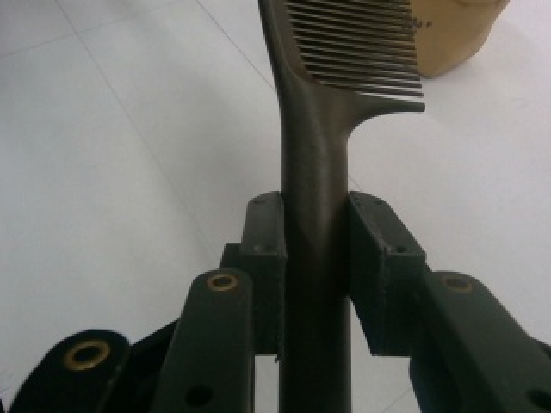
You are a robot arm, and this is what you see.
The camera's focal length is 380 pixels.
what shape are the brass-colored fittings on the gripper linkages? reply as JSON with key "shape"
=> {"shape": "round"}
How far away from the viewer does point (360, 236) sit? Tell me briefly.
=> 83 mm from the camera.
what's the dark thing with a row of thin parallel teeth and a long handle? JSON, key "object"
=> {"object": "comb"}
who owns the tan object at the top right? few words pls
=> Can't tell from the photo
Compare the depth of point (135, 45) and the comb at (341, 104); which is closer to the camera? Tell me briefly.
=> The comb at (341, 104), by the look of it.
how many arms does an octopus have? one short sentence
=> An octopus has eight arms.
